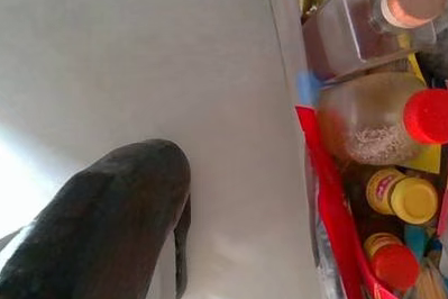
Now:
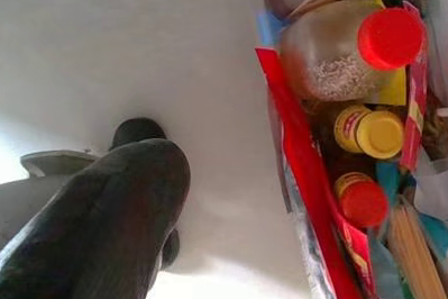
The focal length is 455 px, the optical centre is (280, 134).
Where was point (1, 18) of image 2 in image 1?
[47, 47]
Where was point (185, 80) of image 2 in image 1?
[212, 121]
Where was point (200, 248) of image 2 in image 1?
[207, 289]
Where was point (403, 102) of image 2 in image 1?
[436, 171]
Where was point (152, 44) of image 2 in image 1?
[184, 84]
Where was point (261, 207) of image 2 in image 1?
[271, 253]
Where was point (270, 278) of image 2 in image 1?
out of view
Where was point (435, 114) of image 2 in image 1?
out of view
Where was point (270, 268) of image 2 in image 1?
out of view
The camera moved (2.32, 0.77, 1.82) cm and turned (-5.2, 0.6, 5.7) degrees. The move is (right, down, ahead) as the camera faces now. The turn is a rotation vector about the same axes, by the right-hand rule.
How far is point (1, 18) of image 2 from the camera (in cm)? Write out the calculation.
Same point in image 1: (47, 47)
Lens distortion: small
Without the rotation = (47, 47) rotated by (5.2, -0.6, -5.7) degrees = (27, 27)
Shift in x = 27 − 1 = 26 px
Pixels from centre = 27 − 280 = -253 px
Depth = (focal length × move right − pixels from centre × move ahead) / shift = (455 × 2.32 − (-253) × 1.82) / 26 = (1055.6 − (-460.46)) / 26 = 1516.06 / 26 = 58.3 cm
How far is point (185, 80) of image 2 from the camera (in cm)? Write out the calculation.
Same point in image 1: (212, 121)
Lens distortion: small
Without the rotation = (212, 121) rotated by (5.2, -0.6, -5.7) degrees = (204, 87)
Shift in x = 204 − 185 = 19 px
Pixels from centre = 204 − 280 = -76 px
Depth = (focal length × move right − pixels from centre × move ahead) / shift = (455 × 2.32 − (-76) × 1.82) / 19 = (1055.6 − (-138.32)) / 19 = 1193.92 / 19 = 62.8 cm
